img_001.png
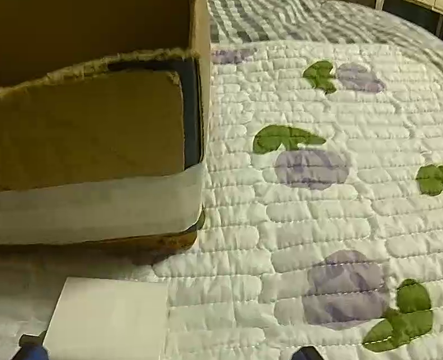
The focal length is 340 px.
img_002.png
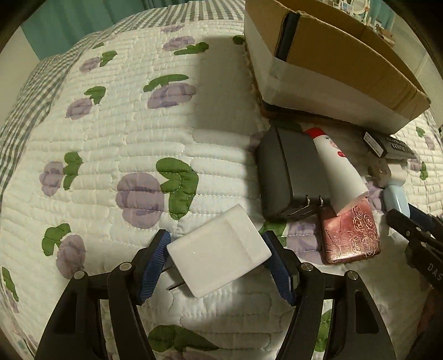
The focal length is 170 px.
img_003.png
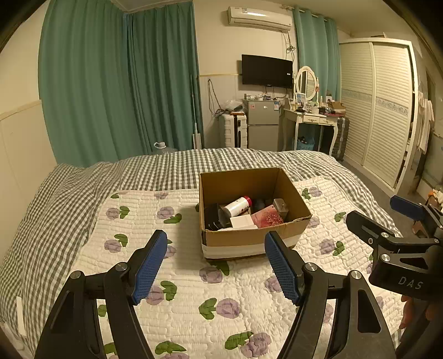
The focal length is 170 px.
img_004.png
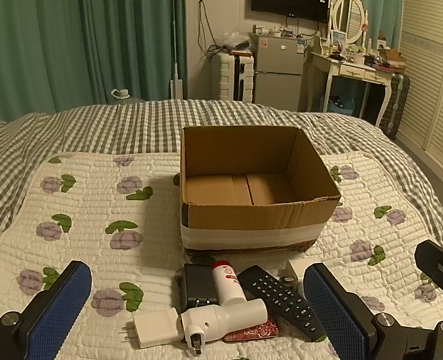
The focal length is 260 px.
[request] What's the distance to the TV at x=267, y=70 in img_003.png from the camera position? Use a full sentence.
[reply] From the lens, the TV at x=267, y=70 in img_003.png is about 177.2 cm away.
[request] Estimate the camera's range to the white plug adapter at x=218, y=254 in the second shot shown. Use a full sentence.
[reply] Seen from the camera, the white plug adapter at x=218, y=254 in the second shot shown lies at a depth of 9.1 cm.
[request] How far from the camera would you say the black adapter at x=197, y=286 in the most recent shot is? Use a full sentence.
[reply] The black adapter at x=197, y=286 in the most recent shot is at a depth of 30.1 cm.
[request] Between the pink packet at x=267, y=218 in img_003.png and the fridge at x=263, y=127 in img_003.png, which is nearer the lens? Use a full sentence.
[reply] Looking at the fridge at x=263, y=127 in img_003.png and the pink packet at x=267, y=218 in img_003.png, what sits nearer the lens is the pink packet.
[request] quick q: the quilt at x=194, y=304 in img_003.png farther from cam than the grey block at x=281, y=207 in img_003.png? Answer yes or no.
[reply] No.
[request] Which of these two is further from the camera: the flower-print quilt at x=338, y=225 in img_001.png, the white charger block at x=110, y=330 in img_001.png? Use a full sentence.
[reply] Of the flower-print quilt at x=338, y=225 in img_001.png and the white charger block at x=110, y=330 in img_001.png, the one sitting further away is the flower-print quilt.
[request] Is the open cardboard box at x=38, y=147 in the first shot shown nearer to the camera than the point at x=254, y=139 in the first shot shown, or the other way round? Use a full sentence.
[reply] Between the point at x=254, y=139 in the first shot shown and the open cardboard box at x=38, y=147 in the first shot shown, the one more in the foreground is the open cardboard box at x=38, y=147 in the first shot shown.
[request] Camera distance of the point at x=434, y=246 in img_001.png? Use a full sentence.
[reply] In camera coordinates, the point at x=434, y=246 in img_001.png has a depth of 16.3 cm.
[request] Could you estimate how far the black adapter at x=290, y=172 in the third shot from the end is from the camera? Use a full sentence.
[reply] The distance between the camera and the black adapter at x=290, y=172 in the third shot from the end comes out to 9.8 cm.
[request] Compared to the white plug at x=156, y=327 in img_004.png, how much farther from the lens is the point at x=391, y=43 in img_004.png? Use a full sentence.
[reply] The point at x=391, y=43 in img_004.png is farther from the camera than the white plug at x=156, y=327 in img_004.png by 181.2 cm.
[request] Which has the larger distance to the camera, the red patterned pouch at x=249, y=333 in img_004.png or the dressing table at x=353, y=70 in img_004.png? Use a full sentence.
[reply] When the red patterned pouch at x=249, y=333 in img_004.png and the dressing table at x=353, y=70 in img_004.png are compared by camera distance, the farther is the dressing table.
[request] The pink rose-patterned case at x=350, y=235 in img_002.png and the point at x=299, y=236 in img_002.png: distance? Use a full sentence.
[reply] From the pink rose-patterned case at x=350, y=235 in img_002.png to the point at x=299, y=236 in img_002.png it is 4.9 cm.
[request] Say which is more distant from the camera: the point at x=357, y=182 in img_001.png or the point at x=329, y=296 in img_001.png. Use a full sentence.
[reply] Depth comparison of the point at x=357, y=182 in img_001.png and the point at x=329, y=296 in img_001.png: the farther is the point at x=357, y=182 in img_001.png.
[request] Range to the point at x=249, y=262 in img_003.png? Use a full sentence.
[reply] The estimated depth of the point at x=249, y=262 in img_003.png from the camera is 33.7 cm.
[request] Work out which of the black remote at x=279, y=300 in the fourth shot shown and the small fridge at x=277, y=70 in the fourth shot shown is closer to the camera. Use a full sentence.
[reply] Weighing the black remote at x=279, y=300 in the fourth shot shown against the small fridge at x=277, y=70 in the fourth shot shown for camera distance, the nearer is the black remote.
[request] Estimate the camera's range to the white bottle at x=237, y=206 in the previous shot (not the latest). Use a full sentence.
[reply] In camera coordinates, the white bottle at x=237, y=206 in the previous shot (not the latest) has a depth of 42.9 cm.
